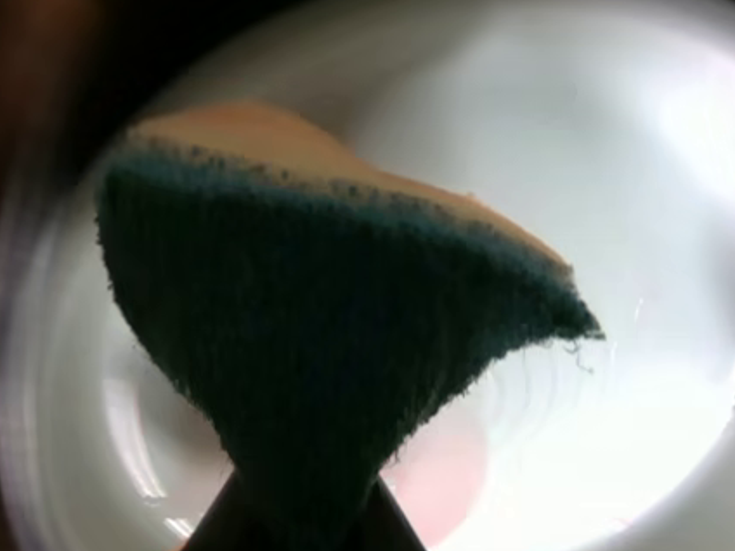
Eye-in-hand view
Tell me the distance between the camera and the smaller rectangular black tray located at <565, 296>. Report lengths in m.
Not visible

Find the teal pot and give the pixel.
Can't see any teal pot

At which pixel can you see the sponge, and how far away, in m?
<335, 330>, 0.060 m

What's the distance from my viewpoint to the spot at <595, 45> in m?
About 0.101 m

